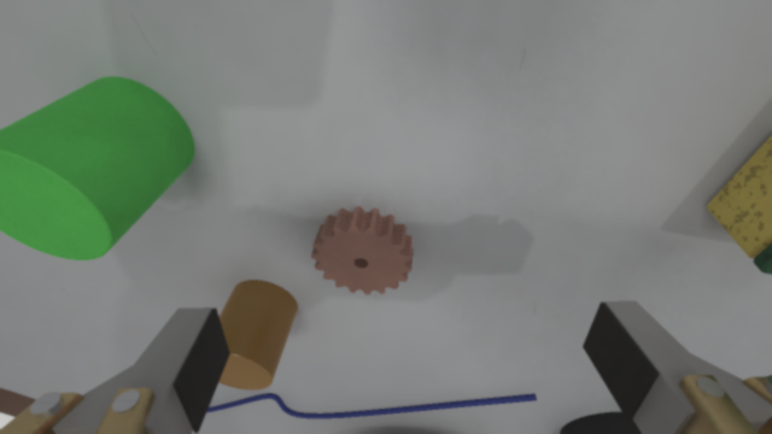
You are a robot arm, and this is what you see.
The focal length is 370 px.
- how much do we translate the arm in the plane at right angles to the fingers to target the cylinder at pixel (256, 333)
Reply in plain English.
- The in-plane displacement between the gripper axis and the cylinder at pixel (256, 333) amounts to 75 millimetres left and 75 millimetres down.
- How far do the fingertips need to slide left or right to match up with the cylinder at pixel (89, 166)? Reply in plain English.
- Lining my fingers up with the cylinder at pixel (89, 166) takes a sideways move of 99 millimetres left.
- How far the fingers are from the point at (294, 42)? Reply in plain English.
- From the end effector fingertips to the point at (294, 42) it is 104 millimetres.
